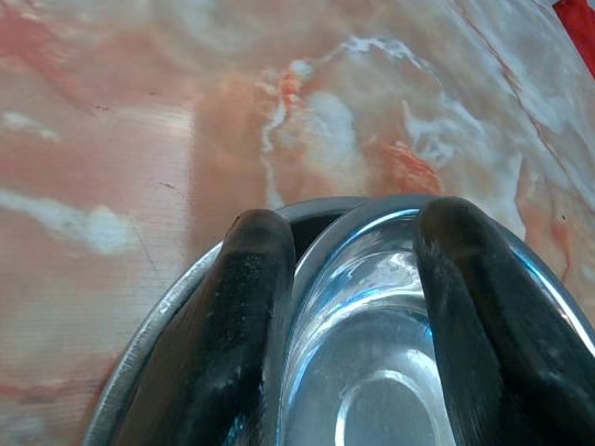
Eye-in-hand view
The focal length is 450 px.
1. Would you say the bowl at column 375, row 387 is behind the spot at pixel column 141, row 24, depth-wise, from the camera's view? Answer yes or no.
no
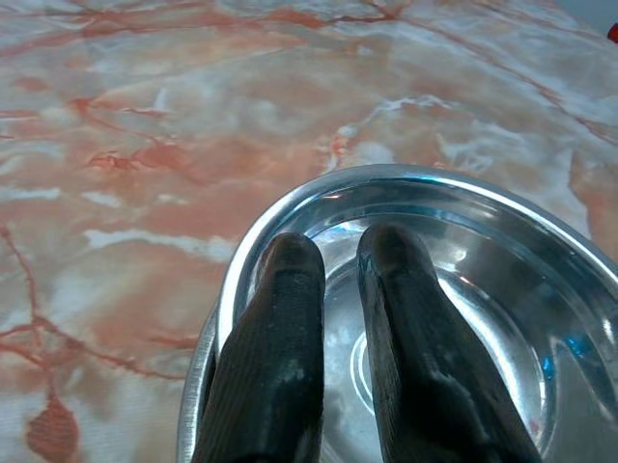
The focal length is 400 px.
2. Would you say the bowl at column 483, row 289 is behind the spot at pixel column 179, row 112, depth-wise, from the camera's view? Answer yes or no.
no
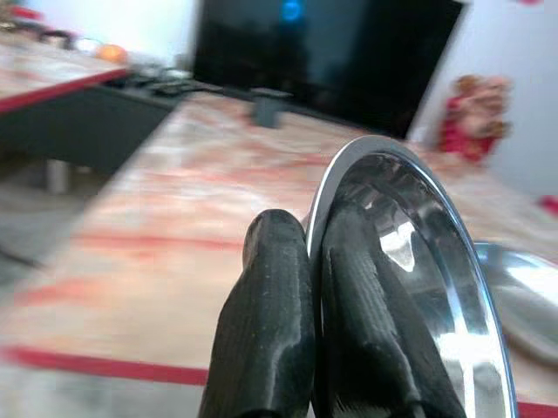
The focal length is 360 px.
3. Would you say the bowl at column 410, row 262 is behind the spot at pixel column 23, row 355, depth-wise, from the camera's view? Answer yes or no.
no
